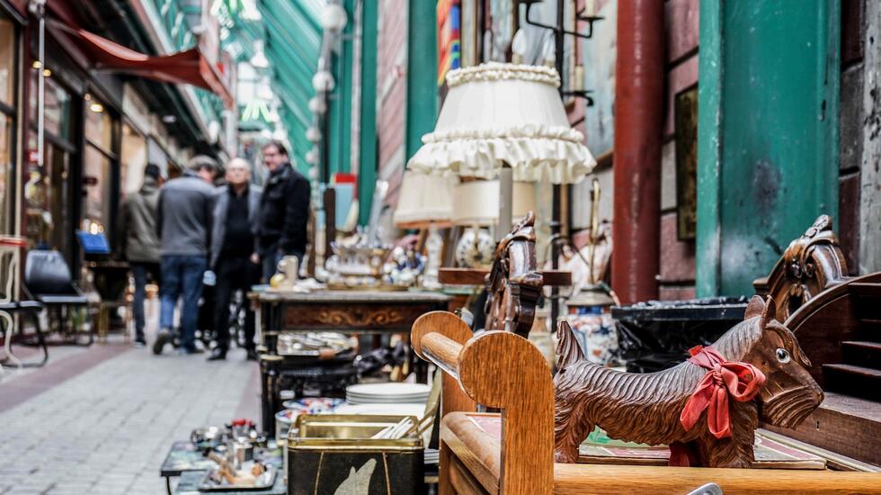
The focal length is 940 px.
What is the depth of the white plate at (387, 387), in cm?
250.0
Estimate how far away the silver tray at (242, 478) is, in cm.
245.1
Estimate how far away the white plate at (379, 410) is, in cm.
218.6
